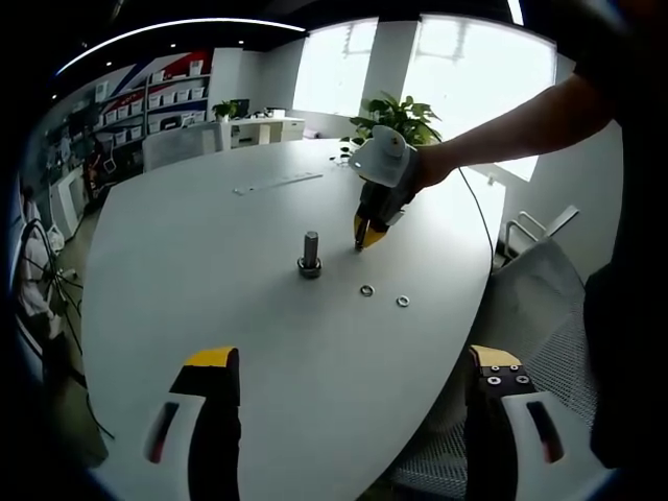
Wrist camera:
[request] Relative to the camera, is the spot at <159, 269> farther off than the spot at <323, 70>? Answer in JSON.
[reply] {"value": false}
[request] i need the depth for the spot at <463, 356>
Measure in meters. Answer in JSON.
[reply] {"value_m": 0.240}
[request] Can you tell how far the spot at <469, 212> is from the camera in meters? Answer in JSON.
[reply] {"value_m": 0.670}
